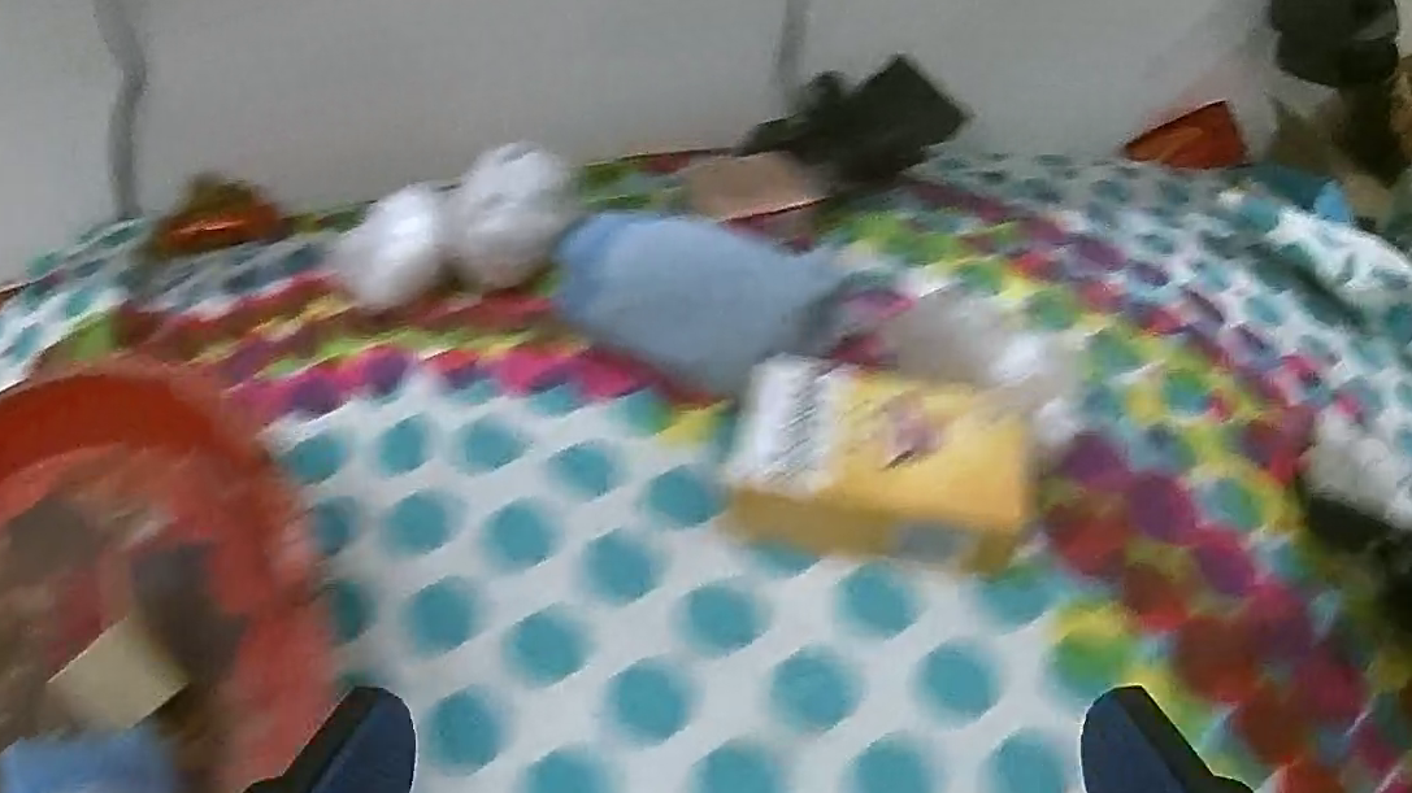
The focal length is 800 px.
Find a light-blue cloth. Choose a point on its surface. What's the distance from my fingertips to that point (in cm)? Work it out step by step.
Where the fingertips would meet: pixel (748, 673), depth ~ 13.1 cm
Light-blue cloth: pixel (698, 299), depth ~ 26.0 cm
Forward = object depth - fingertip depth = 26.0 - 13.1 = 12.9 cm
Right of the fingertips ~ -1.7 cm
Down from the fingertips ~ -8.9 cm
Distance = sqrt(forward**2 + right**2 + down**2) = sqrt(12.9**2 + (-1.7)**2 + (-8.9)**2) = 15.8 cm
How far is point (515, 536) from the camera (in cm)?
24.3
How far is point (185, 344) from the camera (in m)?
0.30
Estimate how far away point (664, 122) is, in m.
0.38
